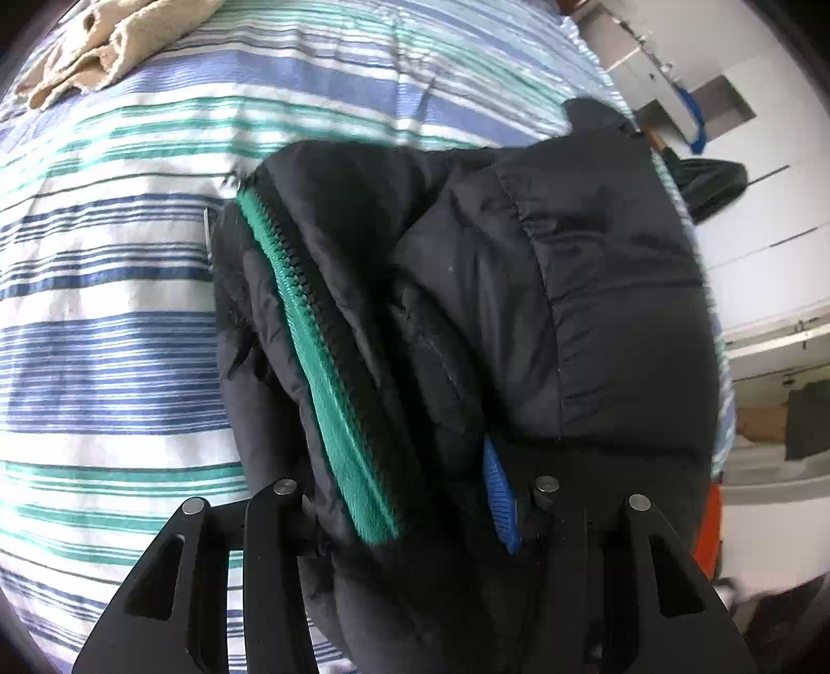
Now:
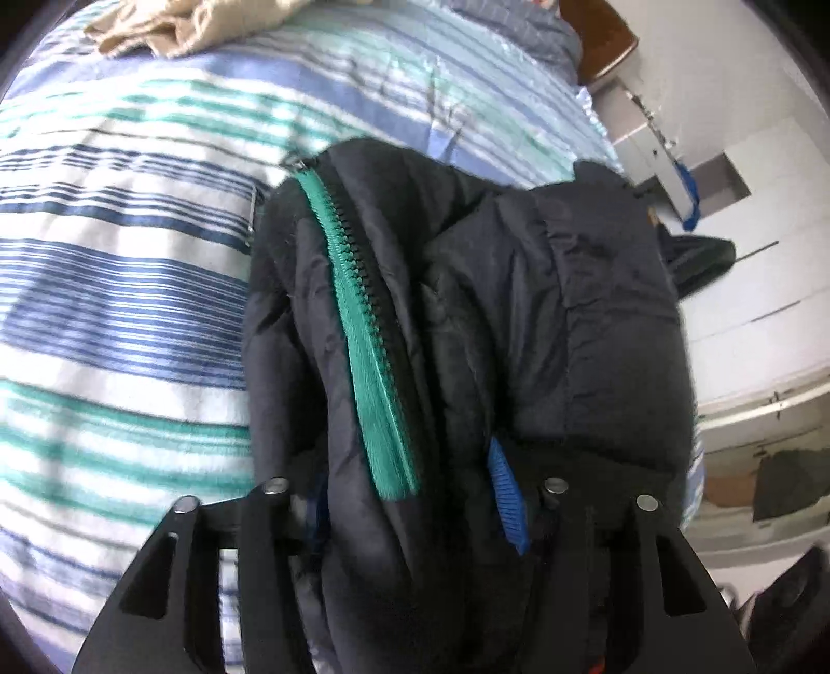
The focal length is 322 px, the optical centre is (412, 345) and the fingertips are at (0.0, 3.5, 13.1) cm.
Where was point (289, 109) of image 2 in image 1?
[230, 106]
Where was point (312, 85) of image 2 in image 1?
[253, 72]
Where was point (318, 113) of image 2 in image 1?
[263, 101]
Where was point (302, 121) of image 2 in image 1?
[246, 115]
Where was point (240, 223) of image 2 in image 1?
[197, 250]
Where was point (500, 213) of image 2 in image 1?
[459, 205]
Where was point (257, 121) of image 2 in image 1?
[195, 130]
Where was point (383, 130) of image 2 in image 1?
[341, 100]
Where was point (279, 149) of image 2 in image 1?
[225, 154]
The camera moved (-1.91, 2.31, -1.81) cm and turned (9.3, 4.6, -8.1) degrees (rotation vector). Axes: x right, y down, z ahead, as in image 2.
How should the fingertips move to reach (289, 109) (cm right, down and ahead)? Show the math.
Match in image 1: (230, 106)
Lens distortion: too large to triangulate
Depth by eye ≈ 17.1 cm
Right of the camera ≈ -8.8 cm
Down from the camera ≈ -16.8 cm
From the fingertips = (right, down, depth) - fingertips = (-8.8, -16.8, 17.1) - (0.0, 3.5, 13.1) = (-8.8, -20.3, 4.0) cm
If I closed now, would that point be between the fingertips? no
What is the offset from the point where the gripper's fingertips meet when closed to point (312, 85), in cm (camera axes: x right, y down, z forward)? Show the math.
Match in image 1: (253, 72)
Lens distortion: too large to triangulate
Depth by eye ≈ 18.9 cm
Right of the camera ≈ -8.2 cm
Down from the camera ≈ -21.2 cm
From the fingertips = (right, down, depth) - fingertips = (-8.2, -21.2, 18.9) - (0.0, 3.5, 13.1) = (-8.2, -24.7, 5.8) cm
If I closed now, would that point be between the fingertips? no
